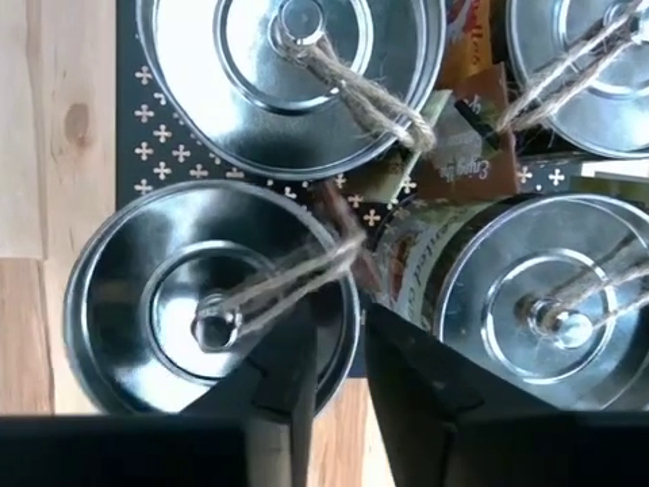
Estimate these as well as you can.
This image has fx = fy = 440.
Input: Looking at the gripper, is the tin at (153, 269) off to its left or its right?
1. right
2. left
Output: 2
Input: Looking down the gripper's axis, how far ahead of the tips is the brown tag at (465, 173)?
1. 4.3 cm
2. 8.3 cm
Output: 1
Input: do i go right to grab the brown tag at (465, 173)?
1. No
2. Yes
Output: 2
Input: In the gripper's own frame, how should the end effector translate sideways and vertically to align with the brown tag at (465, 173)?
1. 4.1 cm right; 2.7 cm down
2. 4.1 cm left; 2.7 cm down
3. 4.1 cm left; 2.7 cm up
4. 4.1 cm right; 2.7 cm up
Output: 4
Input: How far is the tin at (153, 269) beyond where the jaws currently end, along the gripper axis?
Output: 1.6 cm
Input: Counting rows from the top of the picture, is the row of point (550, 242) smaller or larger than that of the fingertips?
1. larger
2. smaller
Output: 2
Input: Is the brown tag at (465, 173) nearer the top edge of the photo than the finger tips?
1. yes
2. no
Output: 1
